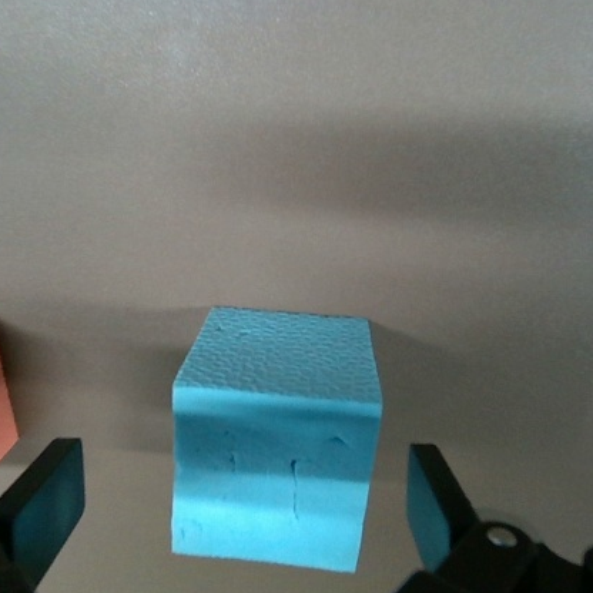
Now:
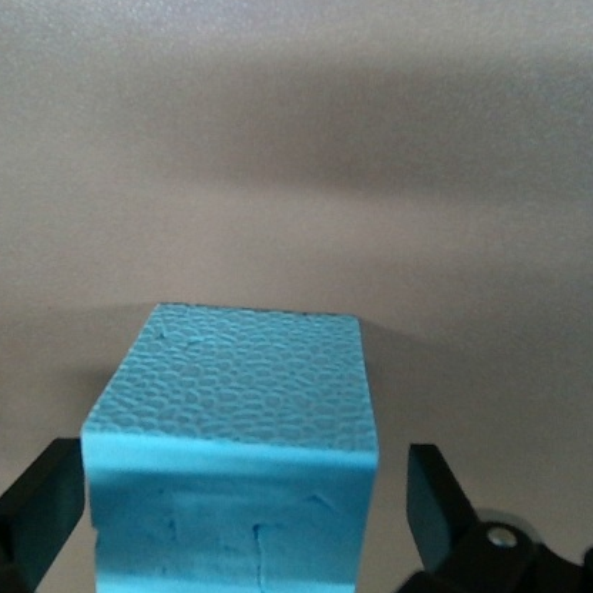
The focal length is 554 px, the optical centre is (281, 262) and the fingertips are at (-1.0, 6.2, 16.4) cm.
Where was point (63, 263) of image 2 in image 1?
[141, 274]
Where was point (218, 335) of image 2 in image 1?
[262, 329]
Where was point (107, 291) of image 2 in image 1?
[173, 297]
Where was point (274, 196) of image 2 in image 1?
[305, 224]
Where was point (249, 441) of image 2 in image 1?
[291, 394]
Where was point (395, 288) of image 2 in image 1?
[397, 297]
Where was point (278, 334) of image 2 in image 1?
[307, 329]
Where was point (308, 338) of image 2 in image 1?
[330, 332]
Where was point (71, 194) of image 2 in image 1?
[151, 221]
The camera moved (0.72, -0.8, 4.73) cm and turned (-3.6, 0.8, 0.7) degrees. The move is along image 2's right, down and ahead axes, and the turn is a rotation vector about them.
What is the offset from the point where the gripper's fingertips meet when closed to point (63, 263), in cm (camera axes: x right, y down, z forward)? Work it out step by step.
In image 1: (141, 274)
Lens distortion: small
Without the rotation = (141, 274) rotated by (3.6, -0.8, -0.7) degrees = (133, 241)
Parallax in x = 133 − 63 = 70 px
Pixels from centre = 133 − 281 = -148 px
Depth = (focal length × move right − pixels from centre × move ahead) ÷ parallax = (554 × 0.72 − (-148) × 4.73) ÷ 70 = (398.88 − (-700.04)) ÷ 70 = 1098.92 ÷ 70 = 15.7 cm
Right of the camera = (x − centre x) × depth ÷ focal length = (63 − 281) × 15.7 ÷ 554 = -6.2 cm
Down from the camera = (y − centre y) × depth ÷ focal length = (263 − 262) × 15.7 ÷ 554 = 0.0 cm
Offset = (right, down, depth) − fingertips = (-6.2, 0.0, 15.7) − (-1.0, 6.2, 16.4) = (-5.2, -6.2, -0.7) cm
Between the fingers? no
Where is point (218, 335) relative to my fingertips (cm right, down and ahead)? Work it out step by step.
In image 1: (262, 329)
Lens distortion: small
Without the rotation = (262, 329) rotated by (3.6, -0.8, -0.7) degrees = (255, 294)
Parallax in y = 294 − 335 = -41 px
Pixels from centre = 294 − 262 = 32 px
Depth = (focal length × move down − pixels from centre × move ahead) ÷ parallax = (554 × (-0.8) − 32 × 4.73) ÷ (-41) = (-443.2 − 151.36) ÷ (-41) = -594.56 ÷ (-41) = 14.5 cm
Right of the camera = (x − centre x) × depth ÷ focal length = (218 − 281) × 14.5 ÷ 554 = -1.6 cm
Down from the camera = (y − centre y) × depth ÷ focal length = (335 − 262) × 14.5 ÷ 554 = 1.9 cm
Offset = (right, down, depth) − fingertips = (-1.6, 1.9, 14.5) − (-1.0, 6.2, 16.4) = (-0.6, -4.3, -1.9) cm
Between the fingers? no
